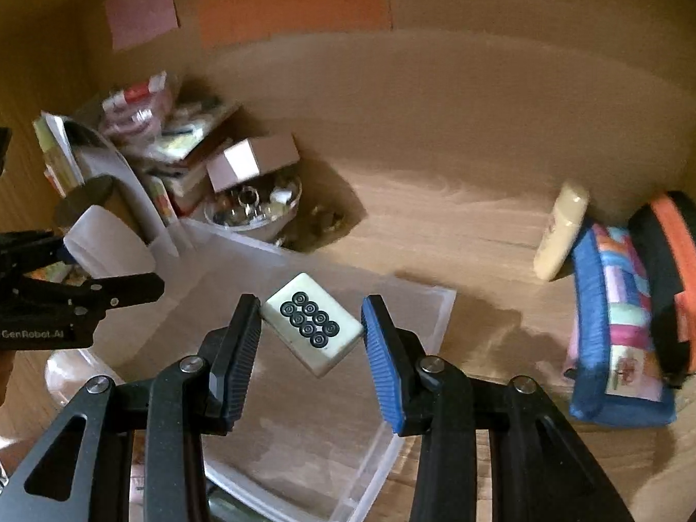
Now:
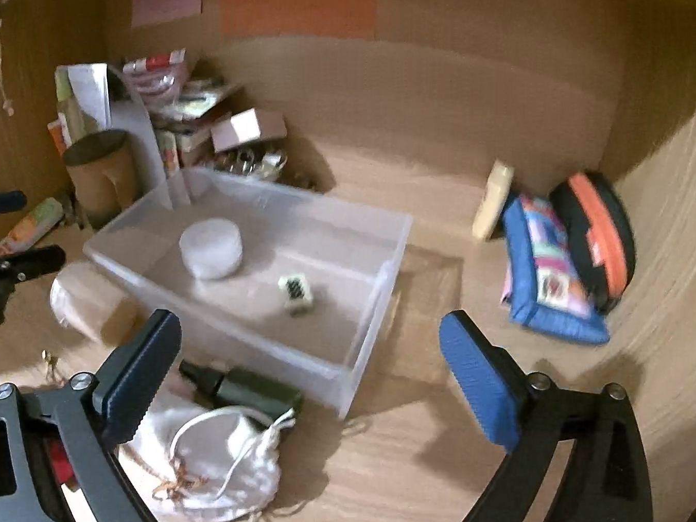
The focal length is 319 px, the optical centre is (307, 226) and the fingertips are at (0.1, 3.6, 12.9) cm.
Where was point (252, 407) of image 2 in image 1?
out of view
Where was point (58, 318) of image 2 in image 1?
[56, 401]
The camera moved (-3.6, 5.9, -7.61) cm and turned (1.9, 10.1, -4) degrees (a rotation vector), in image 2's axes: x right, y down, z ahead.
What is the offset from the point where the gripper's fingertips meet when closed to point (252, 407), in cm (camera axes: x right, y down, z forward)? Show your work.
Match in image 1: out of view, so can't triangulate
Depth ≈ 17.9 cm
Right of the camera ≈ -3.6 cm
Down from the camera ≈ 11.7 cm
From the fingertips = (right, down, depth) - fingertips = (-3.6, 11.7, 17.9) - (0.1, 3.6, 12.9) = (-3.7, 8.1, 5.0) cm
Between the fingers? no
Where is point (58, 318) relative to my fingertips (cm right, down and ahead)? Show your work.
Match in image 1: (56, 401)
Lens distortion: too large to triangulate
Depth ≈ 21.0 cm
Right of the camera ≈ -22.2 cm
Down from the camera ≈ 8.2 cm
From the fingertips = (right, down, depth) - fingertips = (-22.2, 8.2, 21.0) - (0.1, 3.6, 12.9) = (-22.3, 4.6, 8.1) cm
Between the fingers? no
